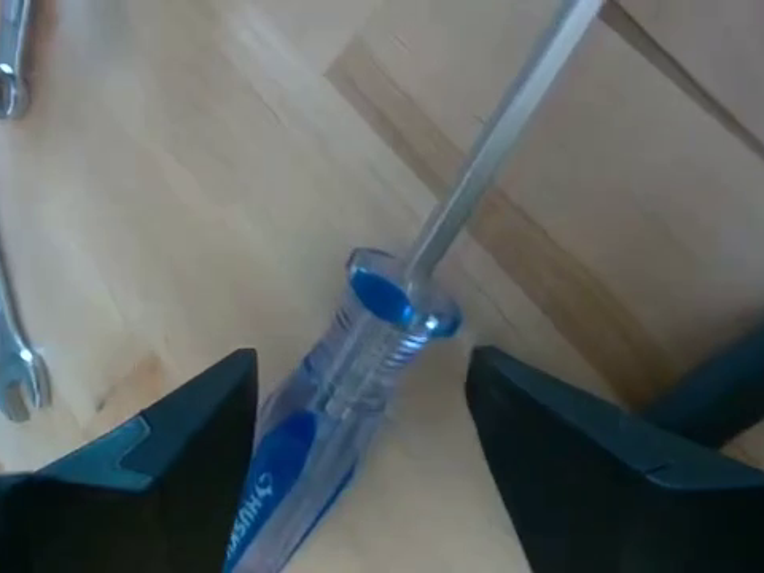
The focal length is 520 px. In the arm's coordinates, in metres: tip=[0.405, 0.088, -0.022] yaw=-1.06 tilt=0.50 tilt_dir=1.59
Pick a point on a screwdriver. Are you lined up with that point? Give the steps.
Screwdriver: pixel (319, 414)
Where the gripper would land: (387, 370)
Gap right in the picture ~ -0.005 m
Gap up in the picture ~ -0.003 m
Picture right, in the arm's axes = (cos(yaw), sin(yaw)) = (cos(-1.06), sin(-1.06)) = (0.489, -0.872)
Picture up, in the arm's axes = (-sin(yaw), cos(yaw)) = (0.872, 0.489)
Move = gap right * picture right + gap up * picture up = -0.005 * (0.489, -0.872) + (-0.003) * (0.872, 0.489) = (-0.005, 0.003) m
New position = tip + move = (0.405, 0.088) + (-0.005, 0.003) = (0.400, 0.091) m
Distance to move = sqrt((-0.005)**2 + 0.003**2) = 0.006 m
Lined up (within 0.02 m)? 0.006 < 0.02, so yes
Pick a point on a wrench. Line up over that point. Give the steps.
Wrench: pixel (18, 374)
Where the gripper would land: (387, 370)
Gap right in the picture ~ -0.100 m
Gap up in the picture ~ -0.011 m
Picture right, in the arm's axes = (cos(yaw), sin(yaw)) = (cos(-1.06), sin(-1.06)) = (0.489, -0.872)
Picture up, in the arm's axes = (-sin(yaw), cos(yaw)) = (0.872, 0.489)
Move = gap right * picture right + gap up * picture up = -0.100 * (0.489, -0.872) + (-0.011) * (0.872, 0.489) = (-0.058, 0.082) m
New position = tip + move = (0.405, 0.088) + (-0.058, 0.082) = (0.347, 0.170) m
Distance to move = sqrt((-0.058)**2 + 0.082**2) = 0.100 m
Lined up before the move (within 0.02 m)? 0.100 >= 0.02, so no
